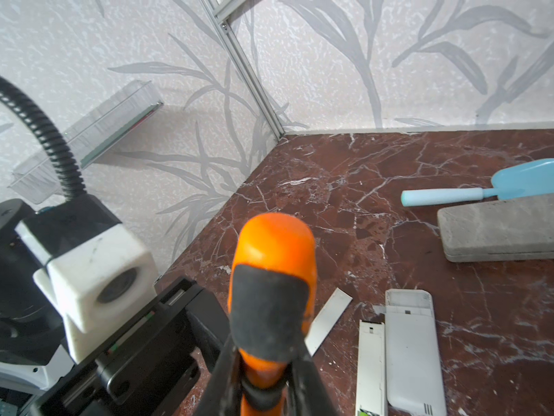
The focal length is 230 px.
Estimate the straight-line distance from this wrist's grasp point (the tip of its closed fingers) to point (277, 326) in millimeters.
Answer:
47

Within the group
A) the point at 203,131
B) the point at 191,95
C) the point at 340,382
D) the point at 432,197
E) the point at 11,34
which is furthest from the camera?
the point at 203,131

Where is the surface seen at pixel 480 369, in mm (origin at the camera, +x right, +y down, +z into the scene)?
(215, 159, 262)

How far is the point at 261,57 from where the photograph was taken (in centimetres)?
72.3

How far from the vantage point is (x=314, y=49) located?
1.968ft

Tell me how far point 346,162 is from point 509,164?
281 mm

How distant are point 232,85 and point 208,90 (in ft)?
0.29

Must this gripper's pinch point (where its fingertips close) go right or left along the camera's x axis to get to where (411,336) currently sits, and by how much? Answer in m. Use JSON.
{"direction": "right", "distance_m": 0.168}

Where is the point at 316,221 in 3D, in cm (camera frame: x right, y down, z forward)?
(8.3, 2.8, 51.1)

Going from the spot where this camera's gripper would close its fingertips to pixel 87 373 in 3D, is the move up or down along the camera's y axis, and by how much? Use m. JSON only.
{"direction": "down", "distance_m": 0.033}

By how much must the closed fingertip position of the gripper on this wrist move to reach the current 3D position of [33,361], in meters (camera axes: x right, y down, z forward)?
(-0.191, 0.065, 0.081)

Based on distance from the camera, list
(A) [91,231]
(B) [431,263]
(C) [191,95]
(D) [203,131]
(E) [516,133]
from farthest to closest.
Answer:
(D) [203,131] → (C) [191,95] → (E) [516,133] → (B) [431,263] → (A) [91,231]

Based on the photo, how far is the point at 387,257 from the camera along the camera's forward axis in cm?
38.8

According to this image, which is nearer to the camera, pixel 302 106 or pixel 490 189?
pixel 490 189

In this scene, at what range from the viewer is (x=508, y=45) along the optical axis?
394mm

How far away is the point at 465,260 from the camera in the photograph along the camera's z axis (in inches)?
12.95

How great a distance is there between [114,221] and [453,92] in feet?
1.99

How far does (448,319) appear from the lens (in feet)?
0.99

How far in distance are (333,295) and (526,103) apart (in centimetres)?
44.8

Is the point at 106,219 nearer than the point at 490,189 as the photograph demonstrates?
Yes

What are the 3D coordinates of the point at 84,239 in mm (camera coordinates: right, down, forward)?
(-75, 11, 86)

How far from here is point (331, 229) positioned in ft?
1.57

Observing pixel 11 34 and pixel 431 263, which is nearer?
pixel 431 263

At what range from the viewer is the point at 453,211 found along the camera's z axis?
0.35 m

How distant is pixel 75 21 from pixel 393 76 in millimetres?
732

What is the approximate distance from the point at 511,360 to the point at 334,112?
60.9cm

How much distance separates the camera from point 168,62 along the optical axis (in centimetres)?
65.2
